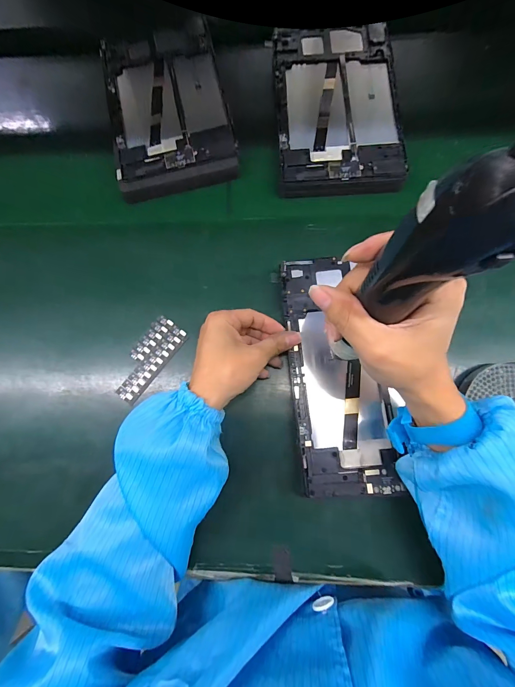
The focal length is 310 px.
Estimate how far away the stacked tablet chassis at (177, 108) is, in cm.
40.8
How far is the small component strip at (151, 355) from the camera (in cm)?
34.8
